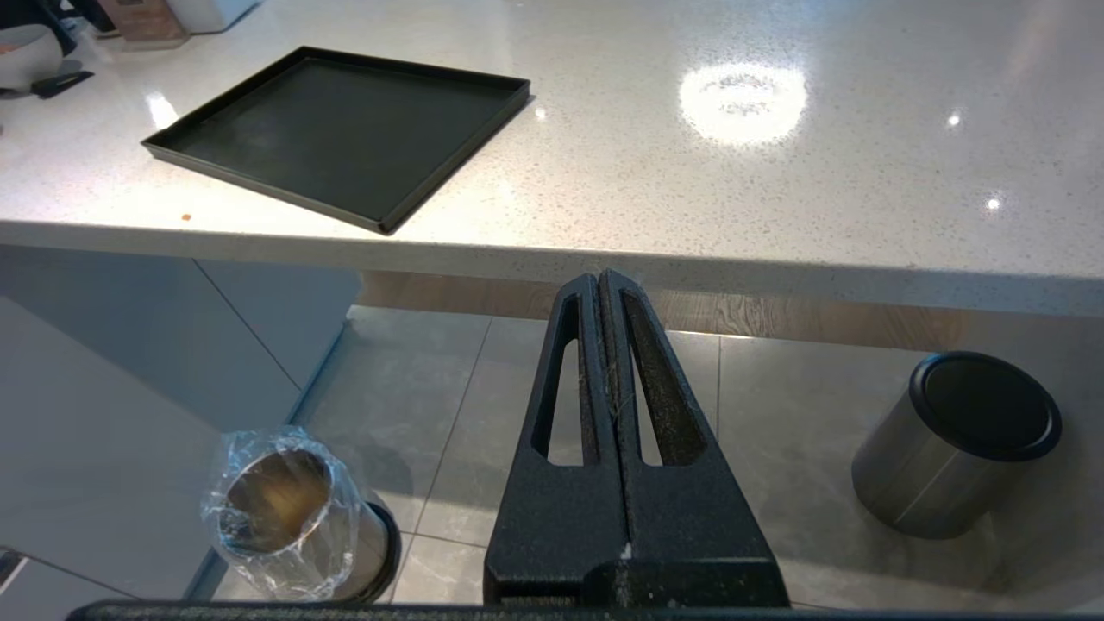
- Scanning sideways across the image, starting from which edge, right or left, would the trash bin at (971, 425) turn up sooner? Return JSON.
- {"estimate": "right"}
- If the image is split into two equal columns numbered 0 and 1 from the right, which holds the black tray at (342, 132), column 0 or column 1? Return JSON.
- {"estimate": "column 1"}
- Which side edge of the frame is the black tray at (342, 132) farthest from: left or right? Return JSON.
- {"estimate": "right"}
